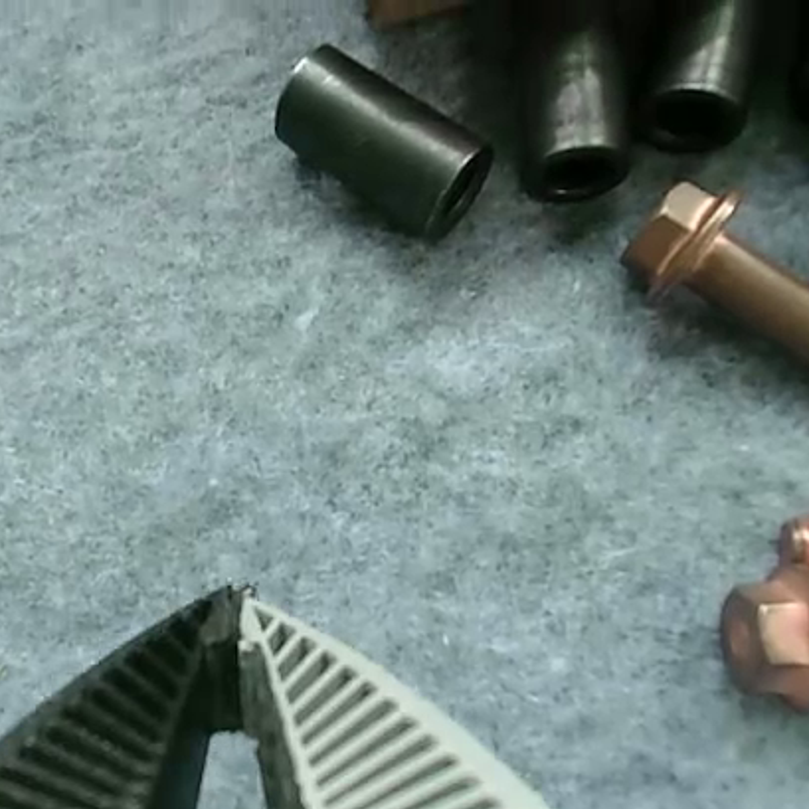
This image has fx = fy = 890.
Longest visible extent of the lone sleeve at (382, 141)? Use a full sentence.
Taking its longest dimension, the lone sleeve at (382, 141) measures about 3.7 cm.
Estimate the distance between the camera and the bolt at (772, 309). Use a full sentence.
The estimated depth of the bolt at (772, 309) from the camera is 13.6 cm.
